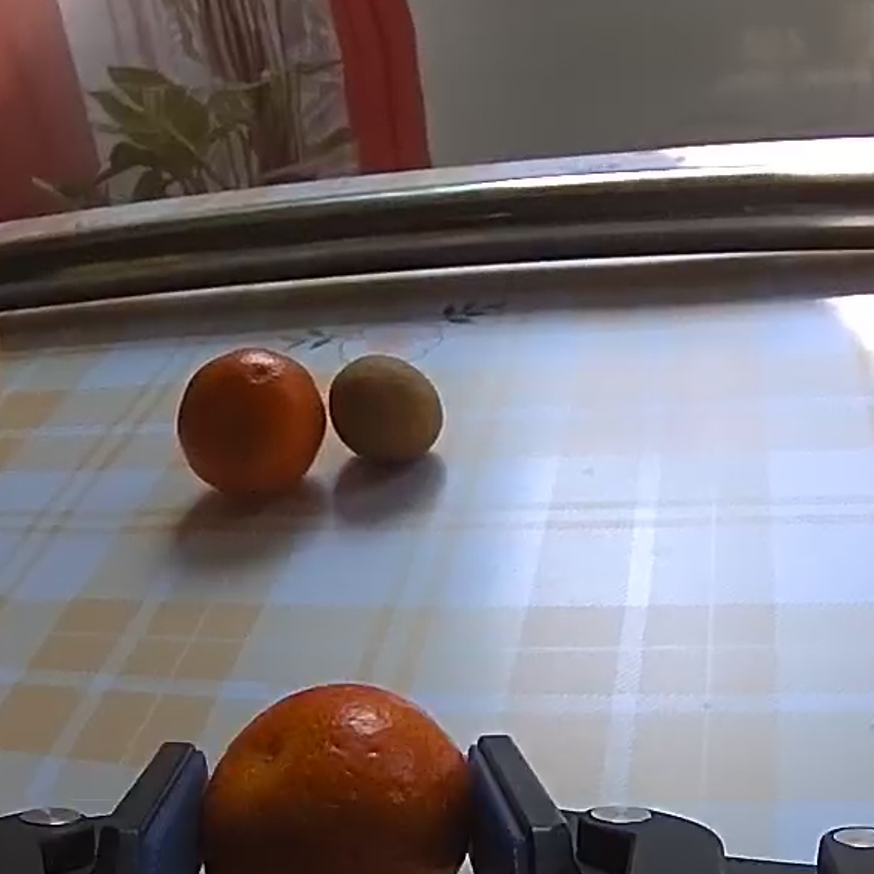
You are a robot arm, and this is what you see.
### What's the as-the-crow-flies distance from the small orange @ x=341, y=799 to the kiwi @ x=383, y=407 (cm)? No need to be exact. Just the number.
15

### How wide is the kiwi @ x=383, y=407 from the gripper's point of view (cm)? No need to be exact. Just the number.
3

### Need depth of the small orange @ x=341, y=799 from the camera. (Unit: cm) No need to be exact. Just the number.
12

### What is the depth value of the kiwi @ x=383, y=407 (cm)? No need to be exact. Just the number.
26

